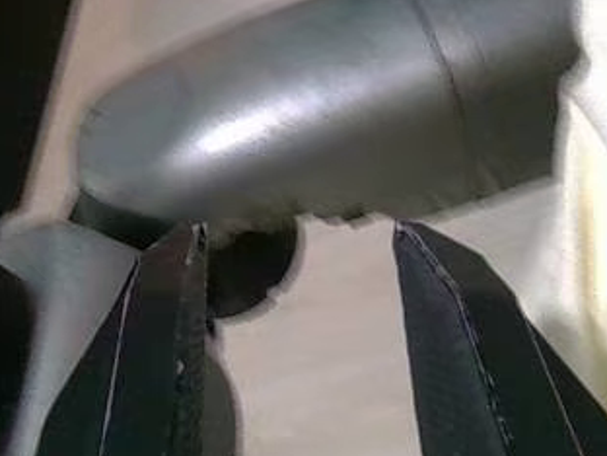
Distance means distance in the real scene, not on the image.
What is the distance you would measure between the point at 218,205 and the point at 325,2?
0.262 ft

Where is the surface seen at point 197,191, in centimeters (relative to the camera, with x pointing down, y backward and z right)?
(-1.3, -26.8, -3.6)

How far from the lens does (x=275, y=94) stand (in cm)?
25.9

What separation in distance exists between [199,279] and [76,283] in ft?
0.223

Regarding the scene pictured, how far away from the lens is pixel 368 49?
258mm

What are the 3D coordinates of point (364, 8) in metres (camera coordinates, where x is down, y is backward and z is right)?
(-0.074, -0.264, 0.021)

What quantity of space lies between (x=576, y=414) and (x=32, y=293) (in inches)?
4.35

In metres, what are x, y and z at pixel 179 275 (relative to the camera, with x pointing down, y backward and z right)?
(0.005, -0.093, -0.015)

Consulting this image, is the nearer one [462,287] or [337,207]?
[462,287]

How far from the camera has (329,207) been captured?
28.5 cm

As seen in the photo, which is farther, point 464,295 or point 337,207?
point 337,207

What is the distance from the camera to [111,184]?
26.9cm

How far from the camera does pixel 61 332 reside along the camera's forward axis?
0.482 feet

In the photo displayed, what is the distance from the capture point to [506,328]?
0.086 meters

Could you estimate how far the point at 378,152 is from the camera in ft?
0.880

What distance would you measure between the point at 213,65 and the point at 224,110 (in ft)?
0.064

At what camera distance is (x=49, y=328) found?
0.485 feet

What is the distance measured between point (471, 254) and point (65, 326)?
8.3 cm

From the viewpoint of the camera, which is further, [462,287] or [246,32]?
[246,32]

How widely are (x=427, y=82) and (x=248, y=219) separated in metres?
0.078

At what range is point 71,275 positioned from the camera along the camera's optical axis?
0.158 meters
